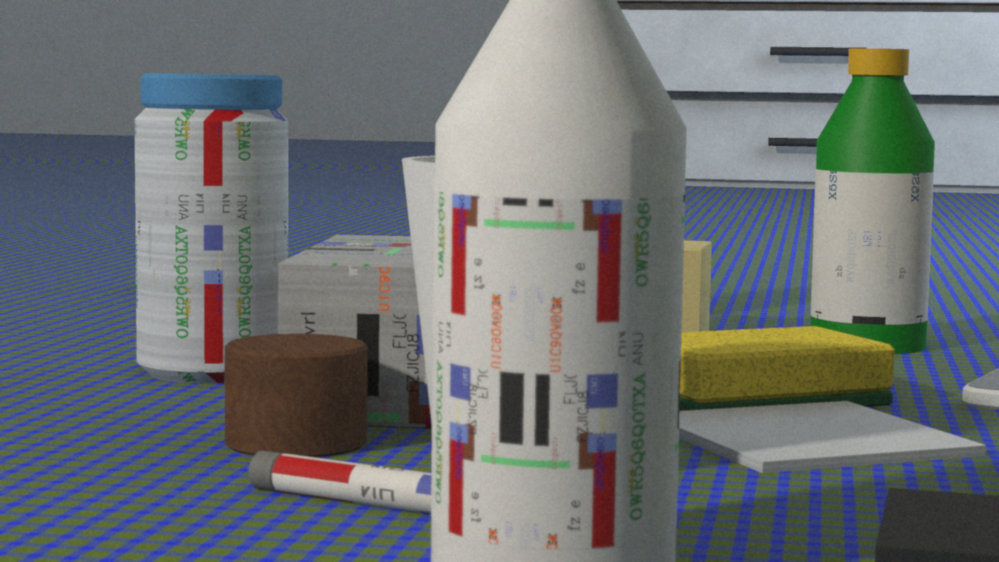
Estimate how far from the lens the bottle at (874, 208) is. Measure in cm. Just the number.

86.9

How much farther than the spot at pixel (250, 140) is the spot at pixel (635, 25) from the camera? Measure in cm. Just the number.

148.8

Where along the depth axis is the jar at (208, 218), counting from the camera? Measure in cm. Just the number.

75.1

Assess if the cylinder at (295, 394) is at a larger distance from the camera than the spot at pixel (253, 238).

no

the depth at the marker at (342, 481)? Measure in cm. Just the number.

54.9

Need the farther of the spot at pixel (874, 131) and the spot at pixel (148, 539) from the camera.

spot at pixel (874, 131)

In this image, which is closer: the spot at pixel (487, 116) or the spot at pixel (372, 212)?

spot at pixel (487, 116)

